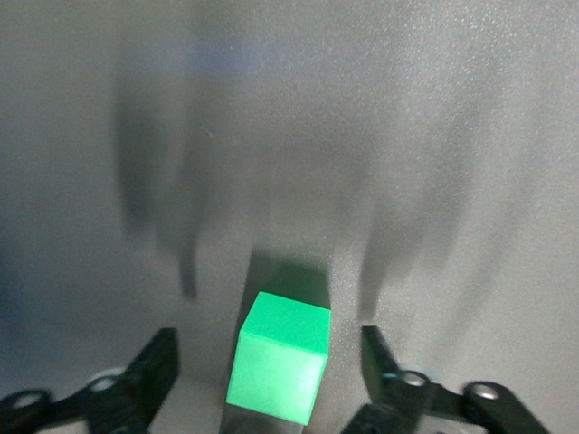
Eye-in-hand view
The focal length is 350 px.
### Tell me the sideways distance I'd have to cover to line up with the green cube. Use millimetres.
6 right

### Checking: how far is the green cube from my camera right now? Use millimetres. Digits only.
128

